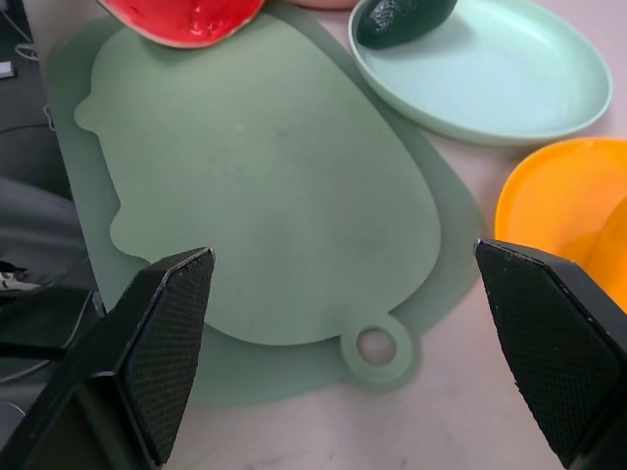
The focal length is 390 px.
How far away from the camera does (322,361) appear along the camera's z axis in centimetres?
17.4

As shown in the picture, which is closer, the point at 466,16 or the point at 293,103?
the point at 293,103

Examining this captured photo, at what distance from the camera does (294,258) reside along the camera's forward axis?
0.201 meters

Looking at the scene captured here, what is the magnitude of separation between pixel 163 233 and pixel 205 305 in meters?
0.120

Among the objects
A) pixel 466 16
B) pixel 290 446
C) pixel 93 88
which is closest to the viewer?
pixel 290 446

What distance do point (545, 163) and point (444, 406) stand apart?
163 mm

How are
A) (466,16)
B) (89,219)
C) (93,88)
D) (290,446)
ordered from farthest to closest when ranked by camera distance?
(466,16) → (93,88) → (89,219) → (290,446)

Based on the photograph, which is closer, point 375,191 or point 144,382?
point 144,382

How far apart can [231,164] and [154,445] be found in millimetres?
186

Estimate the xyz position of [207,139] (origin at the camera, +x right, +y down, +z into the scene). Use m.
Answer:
(-0.063, -0.058, 0.241)

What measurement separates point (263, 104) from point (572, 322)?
0.235m

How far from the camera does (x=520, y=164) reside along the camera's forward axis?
0.225 meters

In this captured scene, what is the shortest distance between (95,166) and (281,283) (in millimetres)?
129

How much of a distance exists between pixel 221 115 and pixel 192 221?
0.085 meters

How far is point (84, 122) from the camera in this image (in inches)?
9.37

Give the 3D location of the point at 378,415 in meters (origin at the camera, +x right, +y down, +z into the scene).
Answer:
(0.030, 0.078, 0.165)

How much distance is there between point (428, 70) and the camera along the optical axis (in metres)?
0.293

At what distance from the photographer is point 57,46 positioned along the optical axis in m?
0.277

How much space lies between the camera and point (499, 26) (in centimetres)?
33.2

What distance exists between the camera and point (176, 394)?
73mm

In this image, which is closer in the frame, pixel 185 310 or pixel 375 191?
pixel 185 310

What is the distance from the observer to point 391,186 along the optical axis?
23.2cm

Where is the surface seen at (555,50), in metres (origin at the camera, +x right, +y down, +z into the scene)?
(0.202, -0.149, 0.313)
